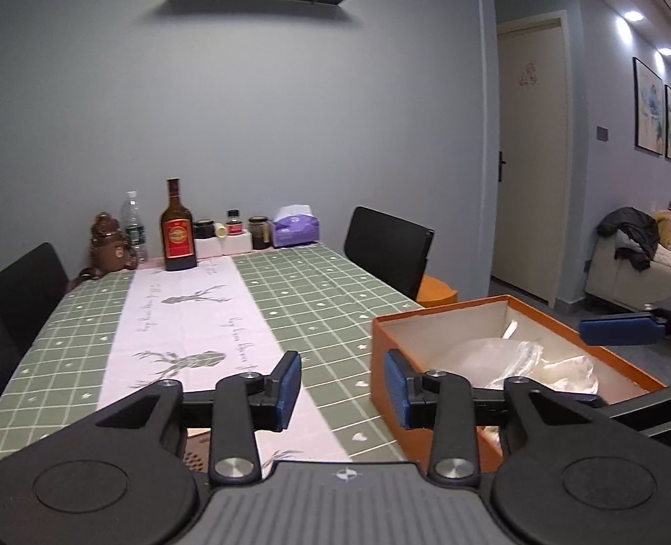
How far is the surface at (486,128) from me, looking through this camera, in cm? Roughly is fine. 149
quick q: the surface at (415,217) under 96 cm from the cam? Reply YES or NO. NO
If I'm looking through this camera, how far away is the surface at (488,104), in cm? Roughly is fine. 146
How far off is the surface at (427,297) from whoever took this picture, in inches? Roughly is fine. 49
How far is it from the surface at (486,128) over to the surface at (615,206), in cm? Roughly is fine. 158
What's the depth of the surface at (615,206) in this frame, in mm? 2186
